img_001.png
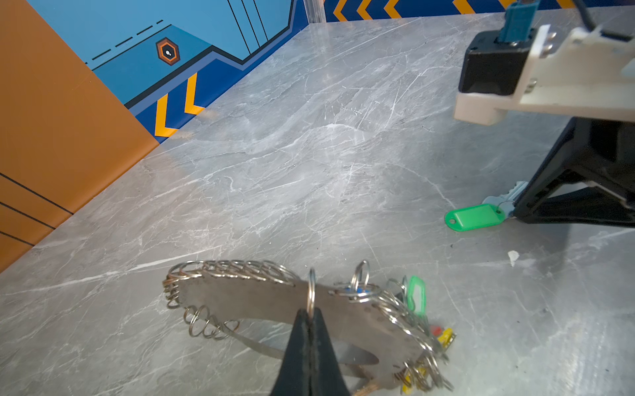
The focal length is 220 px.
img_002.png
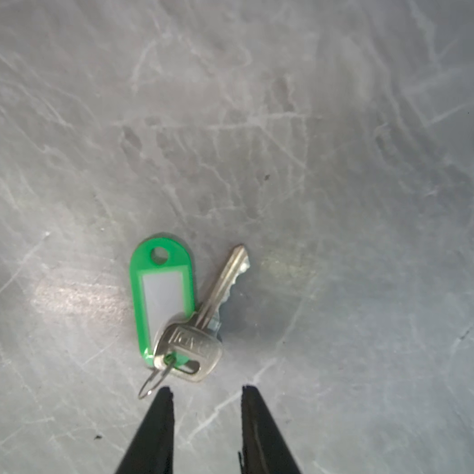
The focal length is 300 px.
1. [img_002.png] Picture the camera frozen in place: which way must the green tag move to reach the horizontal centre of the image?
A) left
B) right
B
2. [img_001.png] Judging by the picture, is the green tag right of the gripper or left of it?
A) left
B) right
B
